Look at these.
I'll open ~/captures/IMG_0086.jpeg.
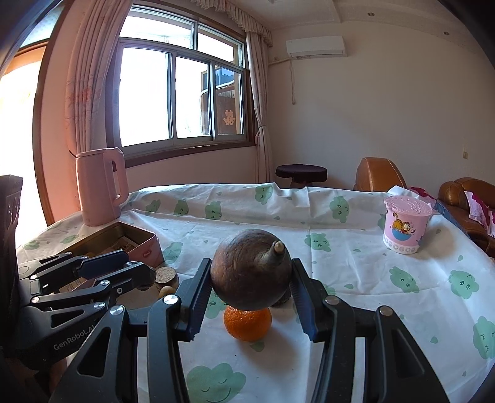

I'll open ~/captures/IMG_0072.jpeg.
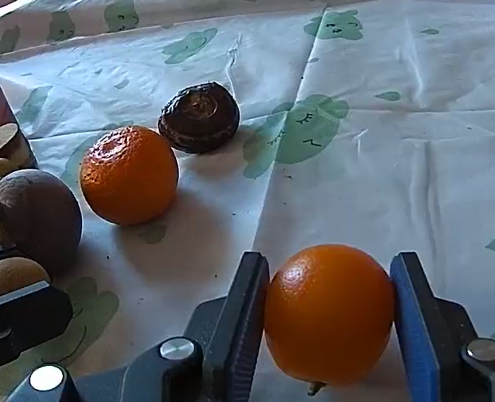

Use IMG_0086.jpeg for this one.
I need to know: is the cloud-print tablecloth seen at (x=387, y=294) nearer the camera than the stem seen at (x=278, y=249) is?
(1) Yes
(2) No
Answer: (2) No
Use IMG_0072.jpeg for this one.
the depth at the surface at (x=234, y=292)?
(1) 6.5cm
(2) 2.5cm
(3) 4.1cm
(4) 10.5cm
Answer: (4) 10.5cm
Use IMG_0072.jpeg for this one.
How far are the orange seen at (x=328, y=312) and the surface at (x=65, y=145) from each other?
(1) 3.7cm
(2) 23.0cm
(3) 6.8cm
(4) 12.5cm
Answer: (2) 23.0cm
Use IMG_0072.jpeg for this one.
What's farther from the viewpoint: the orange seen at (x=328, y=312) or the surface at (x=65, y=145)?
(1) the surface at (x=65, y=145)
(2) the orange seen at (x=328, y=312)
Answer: (1) the surface at (x=65, y=145)
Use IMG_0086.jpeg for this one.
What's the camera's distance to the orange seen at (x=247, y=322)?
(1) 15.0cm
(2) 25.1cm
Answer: (1) 15.0cm
